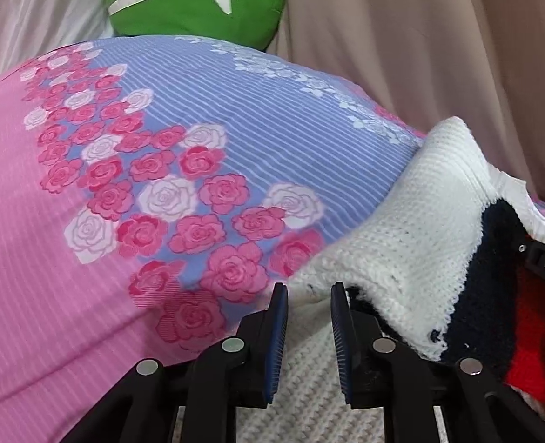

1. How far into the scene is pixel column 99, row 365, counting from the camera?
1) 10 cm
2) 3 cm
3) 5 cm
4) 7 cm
1
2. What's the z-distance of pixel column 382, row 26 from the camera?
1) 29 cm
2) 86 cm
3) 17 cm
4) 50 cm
1
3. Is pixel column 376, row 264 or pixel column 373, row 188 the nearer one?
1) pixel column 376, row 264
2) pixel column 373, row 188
1
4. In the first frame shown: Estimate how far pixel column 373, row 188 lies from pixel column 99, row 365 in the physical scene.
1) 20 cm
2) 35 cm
1
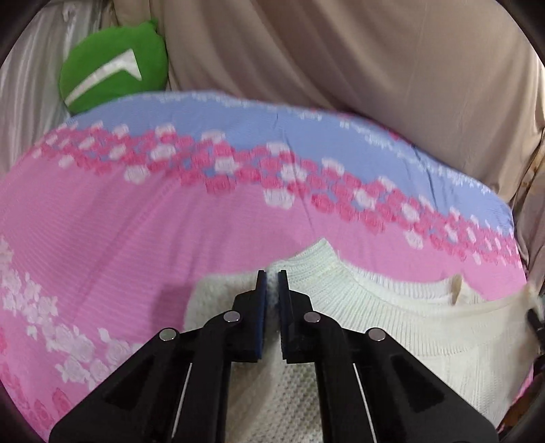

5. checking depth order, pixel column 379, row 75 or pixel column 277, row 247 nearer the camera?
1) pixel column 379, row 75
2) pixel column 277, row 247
2
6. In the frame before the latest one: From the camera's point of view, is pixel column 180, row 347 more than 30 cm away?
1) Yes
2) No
2
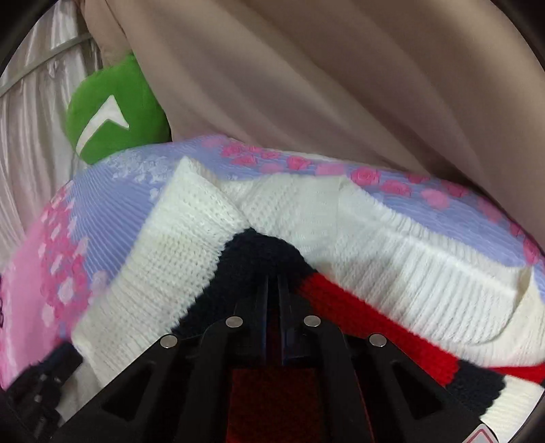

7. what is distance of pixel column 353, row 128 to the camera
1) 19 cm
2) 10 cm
1
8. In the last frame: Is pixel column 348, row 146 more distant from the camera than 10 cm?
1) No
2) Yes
2
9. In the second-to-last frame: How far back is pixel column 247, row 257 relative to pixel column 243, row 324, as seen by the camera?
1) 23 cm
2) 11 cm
2
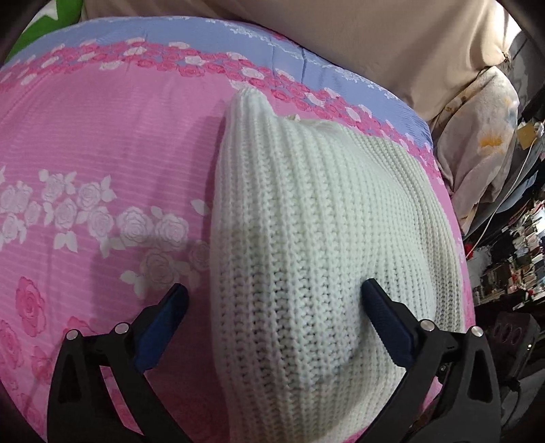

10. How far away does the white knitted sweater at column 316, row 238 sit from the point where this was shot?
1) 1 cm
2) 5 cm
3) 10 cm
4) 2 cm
3
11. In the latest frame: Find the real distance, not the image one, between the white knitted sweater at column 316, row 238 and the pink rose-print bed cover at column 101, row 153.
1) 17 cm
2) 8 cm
1
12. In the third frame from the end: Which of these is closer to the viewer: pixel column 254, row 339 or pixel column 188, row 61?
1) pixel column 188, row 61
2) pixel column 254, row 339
2
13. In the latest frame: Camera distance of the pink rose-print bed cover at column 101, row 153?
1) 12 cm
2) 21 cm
1
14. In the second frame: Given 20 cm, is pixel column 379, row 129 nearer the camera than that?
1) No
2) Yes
1
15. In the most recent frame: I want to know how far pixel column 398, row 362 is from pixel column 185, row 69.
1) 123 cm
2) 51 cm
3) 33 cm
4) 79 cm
3
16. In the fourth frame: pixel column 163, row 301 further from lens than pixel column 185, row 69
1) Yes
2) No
2
